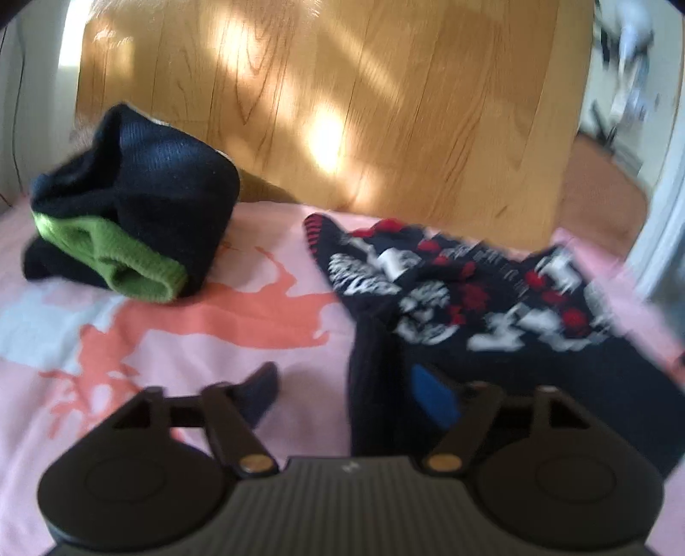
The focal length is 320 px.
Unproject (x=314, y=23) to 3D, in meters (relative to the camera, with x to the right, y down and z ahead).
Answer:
(-0.043, -0.323, 0.282)

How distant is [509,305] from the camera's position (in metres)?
0.253

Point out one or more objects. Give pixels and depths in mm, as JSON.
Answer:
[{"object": "sunlit wooden panel", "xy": [343, 107], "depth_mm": 352}, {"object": "folded black-and-green garment", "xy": [129, 223], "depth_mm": 166}]

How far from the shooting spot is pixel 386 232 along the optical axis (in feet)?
1.095

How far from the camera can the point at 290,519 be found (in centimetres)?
4.3

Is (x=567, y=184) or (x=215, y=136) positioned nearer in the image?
(x=215, y=136)

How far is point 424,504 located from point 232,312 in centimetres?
17.4

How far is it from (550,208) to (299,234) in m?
0.409

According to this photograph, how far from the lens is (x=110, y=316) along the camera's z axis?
15.8 centimetres

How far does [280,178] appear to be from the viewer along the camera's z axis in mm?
395

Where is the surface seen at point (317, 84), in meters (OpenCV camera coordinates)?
(-0.040, -0.253, 0.332)

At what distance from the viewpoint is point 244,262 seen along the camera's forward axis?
0.818 ft

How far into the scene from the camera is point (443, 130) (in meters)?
0.377

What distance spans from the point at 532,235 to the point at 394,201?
244 mm

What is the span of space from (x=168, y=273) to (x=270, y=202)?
0.253m

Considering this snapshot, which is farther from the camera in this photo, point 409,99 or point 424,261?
point 409,99

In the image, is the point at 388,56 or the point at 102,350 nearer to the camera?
the point at 102,350

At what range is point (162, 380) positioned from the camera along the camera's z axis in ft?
0.451
